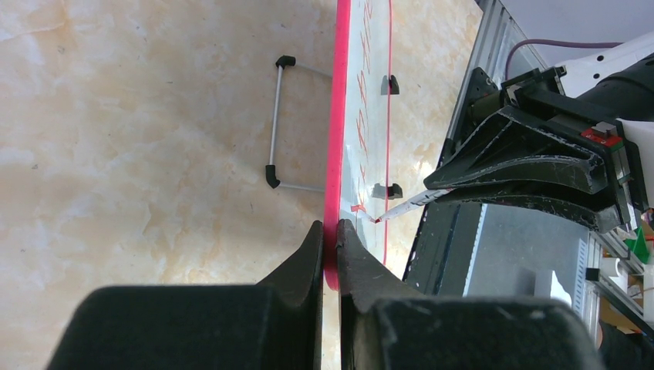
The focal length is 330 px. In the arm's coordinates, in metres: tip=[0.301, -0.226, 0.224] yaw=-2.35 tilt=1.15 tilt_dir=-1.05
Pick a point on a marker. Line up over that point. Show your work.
Marker: at (428, 196)
Spot straight below the gripper: (222, 242)
Offset right in the picture ≈ 0.130 m
Offset up in the picture ≈ 0.037 m
Picture right, in the arm's axes = (cos(yaw), sin(yaw)) = (cos(-2.35), sin(-2.35)) = (-0.703, -0.711)
Picture up, in the arm's axes = (-sin(yaw), cos(yaw)) = (0.711, -0.703)
Move = offset right × picture right + offset up × picture up = 0.130 × (-0.703, -0.711) + 0.037 × (0.711, -0.703) = (-0.065, -0.118) m
Target = tip + move = (0.301, -0.226) + (-0.065, -0.118) = (0.236, -0.344) m
Length of the move = √((-0.065)² + (-0.118)²) = 0.135 m
Lined up before moving (within 0.02 m)? 0.135 ≥ 0.02, so no
